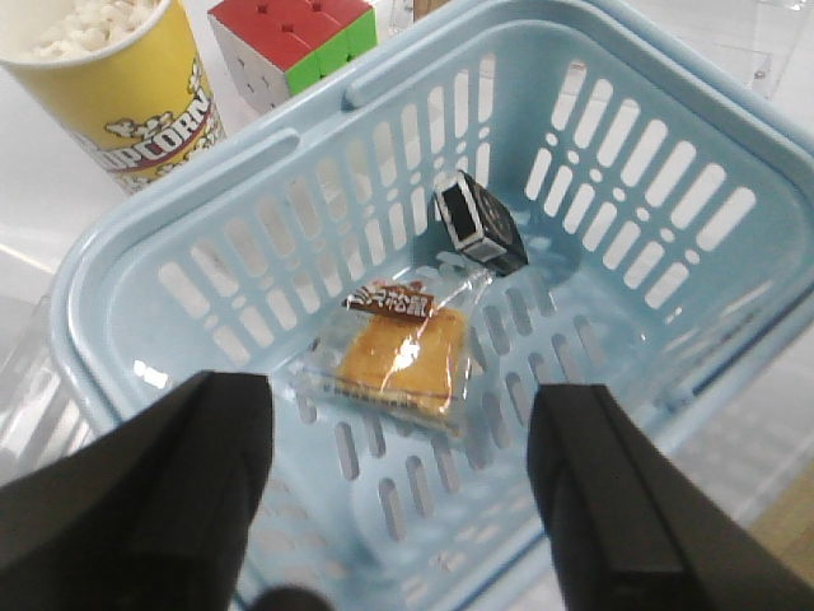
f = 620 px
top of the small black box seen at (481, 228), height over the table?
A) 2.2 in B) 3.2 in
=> B)
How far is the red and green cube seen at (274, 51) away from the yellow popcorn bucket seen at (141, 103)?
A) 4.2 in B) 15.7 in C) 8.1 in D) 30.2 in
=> A)
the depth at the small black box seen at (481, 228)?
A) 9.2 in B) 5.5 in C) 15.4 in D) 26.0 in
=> C)
